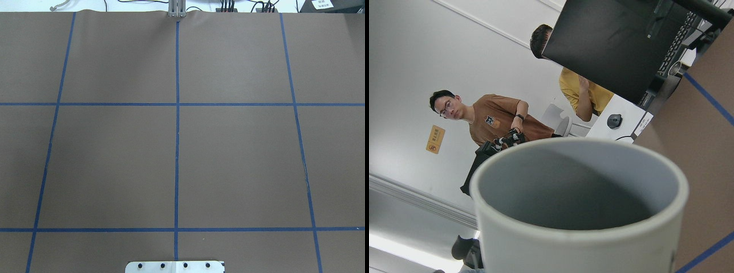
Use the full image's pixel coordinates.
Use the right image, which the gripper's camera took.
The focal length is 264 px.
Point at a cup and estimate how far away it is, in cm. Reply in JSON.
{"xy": [580, 234], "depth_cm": 7.4}
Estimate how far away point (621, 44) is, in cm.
72.2
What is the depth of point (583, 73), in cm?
73.2
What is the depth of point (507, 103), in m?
2.035
